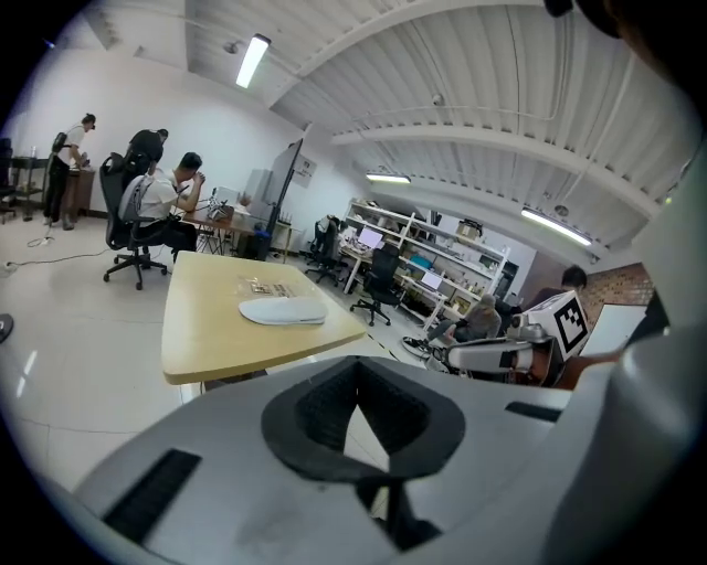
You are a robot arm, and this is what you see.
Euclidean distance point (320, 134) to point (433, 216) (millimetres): 4600
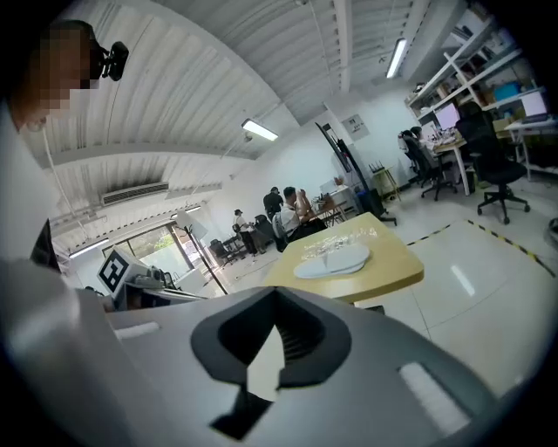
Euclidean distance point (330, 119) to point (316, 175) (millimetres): 1553
